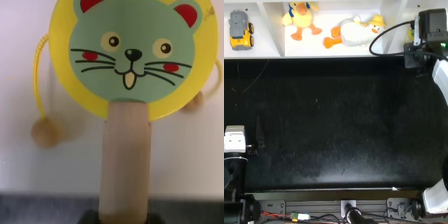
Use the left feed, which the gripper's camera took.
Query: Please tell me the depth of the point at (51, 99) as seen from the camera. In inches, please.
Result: 7.9 in
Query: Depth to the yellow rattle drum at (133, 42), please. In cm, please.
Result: 9.0 cm
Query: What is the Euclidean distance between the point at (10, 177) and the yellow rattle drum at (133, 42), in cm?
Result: 14.2 cm
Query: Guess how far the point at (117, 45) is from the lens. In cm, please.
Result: 9.1 cm
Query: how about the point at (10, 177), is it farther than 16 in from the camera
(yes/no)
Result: no
